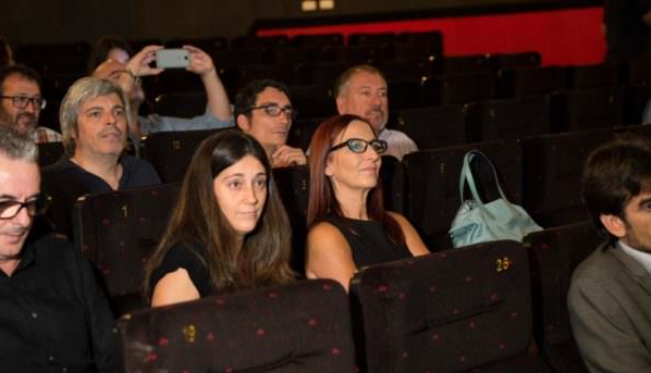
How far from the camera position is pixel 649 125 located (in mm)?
4675

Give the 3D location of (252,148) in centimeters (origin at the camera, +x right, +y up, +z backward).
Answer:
(-19, 10, -277)

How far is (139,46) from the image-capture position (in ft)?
40.2

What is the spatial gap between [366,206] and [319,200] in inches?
7.0

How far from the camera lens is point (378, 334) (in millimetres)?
2331

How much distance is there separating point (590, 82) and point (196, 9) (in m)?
8.76

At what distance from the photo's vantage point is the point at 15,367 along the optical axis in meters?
2.40

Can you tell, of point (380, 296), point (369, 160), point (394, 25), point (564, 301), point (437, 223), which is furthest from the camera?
point (394, 25)

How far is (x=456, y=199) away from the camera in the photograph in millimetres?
4074

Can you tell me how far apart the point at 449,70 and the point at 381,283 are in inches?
271

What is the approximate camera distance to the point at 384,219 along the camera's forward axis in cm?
337

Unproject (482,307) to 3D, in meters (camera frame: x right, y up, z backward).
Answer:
(0.36, -0.28, -2.51)

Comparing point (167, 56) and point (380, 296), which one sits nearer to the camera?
point (380, 296)

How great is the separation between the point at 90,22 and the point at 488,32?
15.7 ft

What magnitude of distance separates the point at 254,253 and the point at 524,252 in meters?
0.69

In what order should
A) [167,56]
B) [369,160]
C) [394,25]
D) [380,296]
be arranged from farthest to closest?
[394,25]
[167,56]
[369,160]
[380,296]

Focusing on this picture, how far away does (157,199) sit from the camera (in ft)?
10.4

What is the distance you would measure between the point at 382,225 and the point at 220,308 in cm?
131

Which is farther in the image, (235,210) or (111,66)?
(111,66)

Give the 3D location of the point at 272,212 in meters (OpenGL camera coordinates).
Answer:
(-0.14, -0.07, -2.86)

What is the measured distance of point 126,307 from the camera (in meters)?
3.10

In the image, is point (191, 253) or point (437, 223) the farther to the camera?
point (437, 223)

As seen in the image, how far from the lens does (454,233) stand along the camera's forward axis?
351cm
